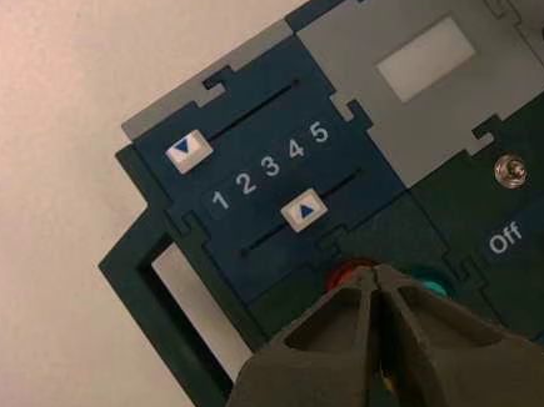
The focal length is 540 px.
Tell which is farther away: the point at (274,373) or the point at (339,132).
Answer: The point at (339,132) is further away.
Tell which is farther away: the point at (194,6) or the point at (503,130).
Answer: The point at (194,6) is further away.
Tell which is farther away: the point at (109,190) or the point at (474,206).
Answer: The point at (109,190) is further away.
